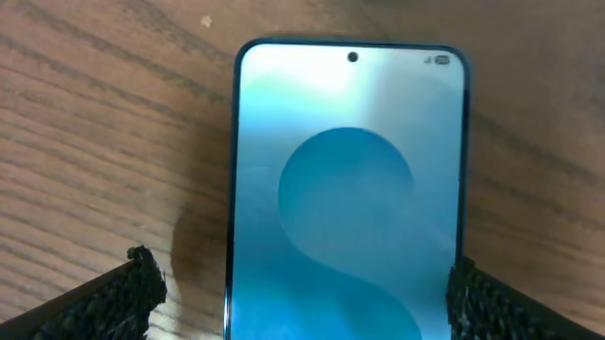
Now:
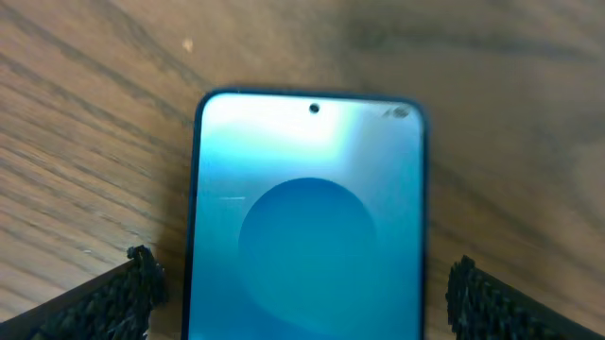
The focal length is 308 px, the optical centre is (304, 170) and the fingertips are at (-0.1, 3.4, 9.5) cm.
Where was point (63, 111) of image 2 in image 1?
[102, 101]
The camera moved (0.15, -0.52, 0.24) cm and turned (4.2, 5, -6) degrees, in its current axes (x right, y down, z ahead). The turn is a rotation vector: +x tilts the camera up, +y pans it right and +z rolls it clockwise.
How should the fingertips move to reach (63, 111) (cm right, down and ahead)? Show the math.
Match in image 1: (102, 101)
Lens distortion: small, but the parallax is too slight for a reliable depth
Estimated depth ≈ 10.2 cm
Right of the camera = (x - centre x) · depth / focal length = (63 - 304) · 10.2 / 308 = -8.0 cm
Down from the camera = (y - centre y) · depth / focal length = (111 - 170) · 10.2 / 308 = -2.0 cm
Offset = (right, down, depth) - fingertips = (-8.0, -2.0, 10.2) - (-0.1, 3.4, 9.5) = (-7.9, -5.4, 0.7) cm
Between the fingers? no
